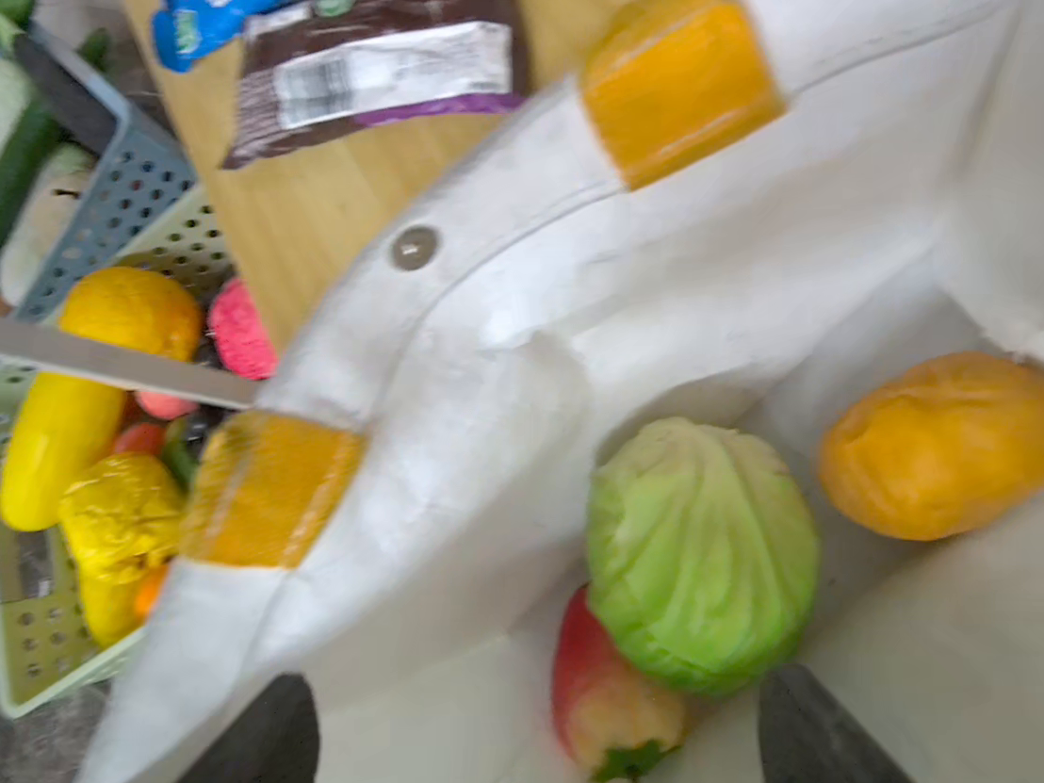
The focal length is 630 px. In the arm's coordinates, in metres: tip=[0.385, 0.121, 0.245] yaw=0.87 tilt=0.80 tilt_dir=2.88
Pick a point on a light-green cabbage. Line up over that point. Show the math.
Light-green cabbage: at (704, 554)
Where the gripper would land: (692, 590)
Error right in the image ≈ 0.004 m
Error up in the image ≈ 0.011 m
Image right, in the arm's axes = (cos(yaw), sin(yaw)) = (cos(0.87), sin(0.87)) = (0.645, 0.764)
Image up, in the arm's axes = (-sin(yaw), cos(yaw)) = (-0.764, 0.645)
Move = error right · image right + error up · image up = 0.004 · (0.645, 0.764) + 0.011 · (-0.764, 0.645) = (-0.006, 0.010) m
Target = tip + move = (0.385, 0.121) + (-0.006, 0.010) = (0.379, 0.131) m
Distance to move = √((-0.006)² + 0.010²) = 0.012 m
Already lined up (within 0.02 m)? 0.012 < 0.02, so yes
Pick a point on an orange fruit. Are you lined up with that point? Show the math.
Orange fruit: at (944, 447)
Where the gripper would land: (692, 590)
Error right in the image ≈ 0.086 m
Error up in the image ≈ 0.045 m
Image right, in the arm's axes = (cos(yaw), sin(yaw)) = (cos(0.87), sin(0.87)) = (0.645, 0.764)
Image up, in the arm's axes = (-sin(yaw), cos(yaw)) = (-0.764, 0.645)
Move = error right · image right + error up · image up = 0.086 · (0.645, 0.764) + 0.045 · (-0.764, 0.645) = (0.021, 0.095) m
Target = tip + move = (0.385, 0.121) + (0.021, 0.095) = (0.406, 0.216) m
Distance to move = √(0.021² + 0.095²) = 0.097 m
Lined up (within 0.02 m)? 0.097 ≥ 0.02, so no
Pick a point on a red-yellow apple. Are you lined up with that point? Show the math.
Red-yellow apple: at (612, 702)
Where the gripper would land: (692, 590)
Error right in the image ≈ -0.042 m
Error up in the image ≈ -0.048 m
Image right, in the arm's axes = (cos(yaw), sin(yaw)) = (cos(0.87), sin(0.87)) = (0.645, 0.764)
Image up, in the arm's axes = (-sin(yaw), cos(yaw)) = (-0.764, 0.645)
Move = error right · image right + error up · image up = -0.042 · (0.645, 0.764) + (-0.048) · (-0.764, 0.645) = (0.010, -0.063) m
Target = tip + move = (0.385, 0.121) + (0.010, -0.063) = (0.395, 0.058) m
Distance to move = √(0.010² + (-0.063)²) = 0.064 m
Lined up (within 0.02 m)? 0.064 ≥ 0.02, so no
